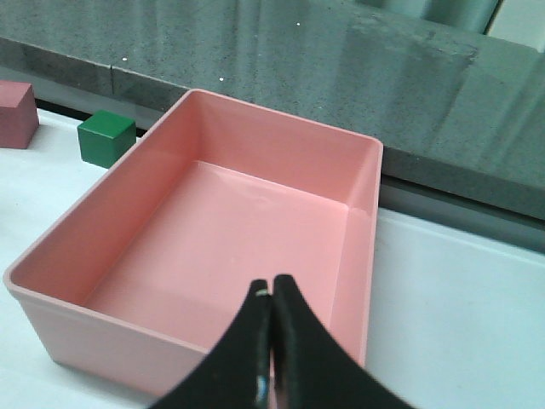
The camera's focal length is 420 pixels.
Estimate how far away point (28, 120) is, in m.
0.525
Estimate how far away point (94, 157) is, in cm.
51.3
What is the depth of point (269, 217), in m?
0.501
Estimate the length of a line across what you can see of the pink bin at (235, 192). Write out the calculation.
Actual span ~ 24.8 cm
Opposite edges: (46, 231), (371, 258)
Span in pixels = sqrt((371 - 46)**2 + (258 - 231)**2) = 326 px
